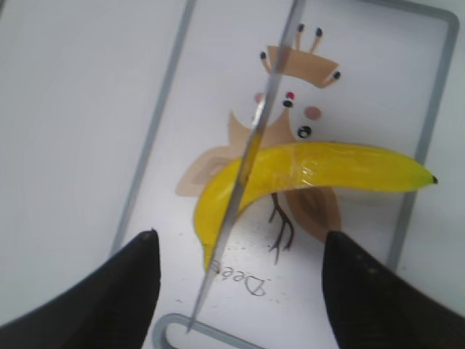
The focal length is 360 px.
<question>In 3D, how far are the fingertips from the banana near (327, 171) (cm)? Round it.</question>
<answer>15cm</answer>
<question>I want to know the distance between the gripper fingertips and the blade near (247, 161). Use cm. Round it.</question>
<answer>15cm</answer>
